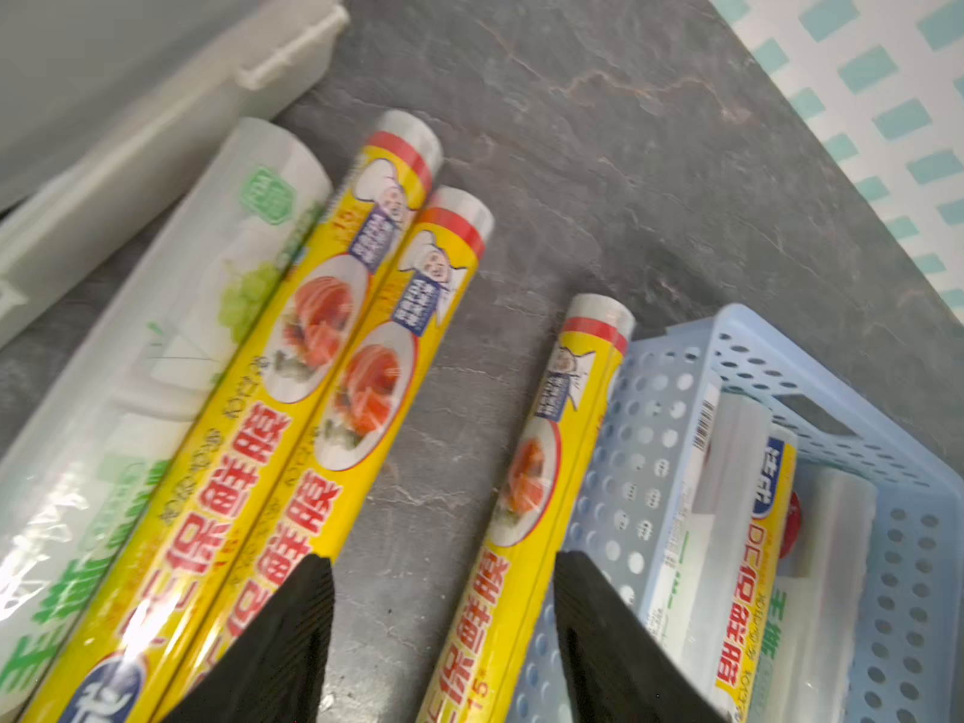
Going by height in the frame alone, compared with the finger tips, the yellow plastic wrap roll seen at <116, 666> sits lower.
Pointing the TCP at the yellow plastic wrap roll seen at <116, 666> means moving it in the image down.
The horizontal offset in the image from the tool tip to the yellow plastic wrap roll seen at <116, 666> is 0.116 metres left.
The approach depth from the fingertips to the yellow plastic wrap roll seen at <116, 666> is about 0.020 metres.
